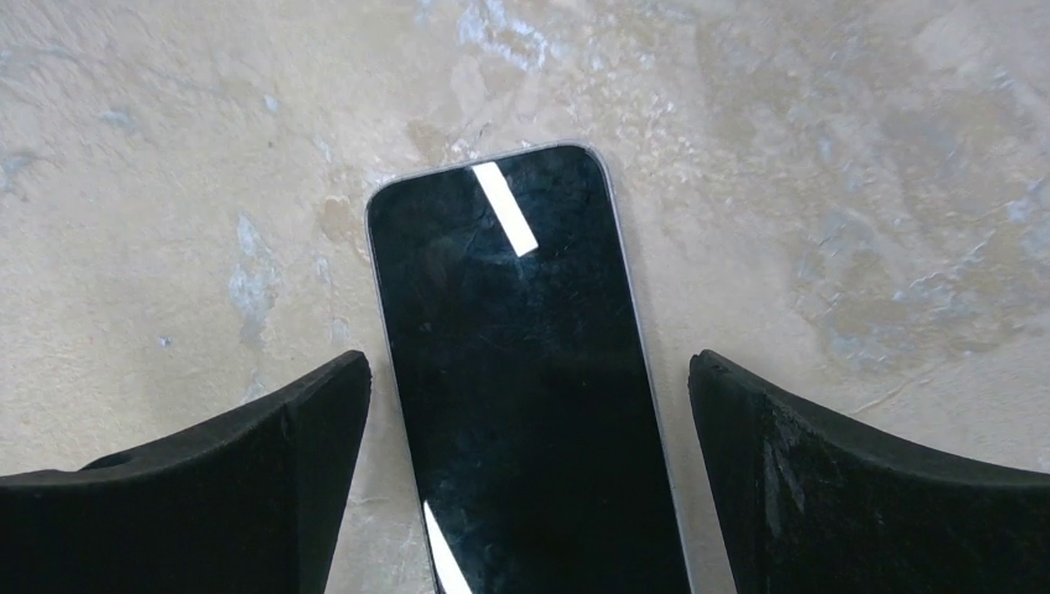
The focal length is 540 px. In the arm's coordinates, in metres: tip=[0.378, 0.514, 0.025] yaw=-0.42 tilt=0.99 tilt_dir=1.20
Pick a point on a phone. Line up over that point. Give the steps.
Phone: pixel (508, 285)
Going straight down, the gripper lands at: (529, 360)
Error right in the image: about -0.006 m
Error up in the image: about 0.021 m
Image right, in the arm's axes = (cos(yaw), sin(yaw)) = (cos(-0.42), sin(-0.42)) = (0.913, -0.408)
Image up, in the arm's axes = (-sin(yaw), cos(yaw)) = (0.408, 0.913)
Move = error right * image right + error up * image up = -0.006 * (0.913, -0.408) + 0.021 * (0.408, 0.913) = (0.003, 0.022) m
Goal = tip + move = (0.378, 0.514) + (0.003, 0.022) = (0.381, 0.536) m
Distance to move = sqrt(0.003^2 + 0.022^2) = 0.022 m
Lined up before moving (within 0.02 m)? 0.022 >= 0.02, so no
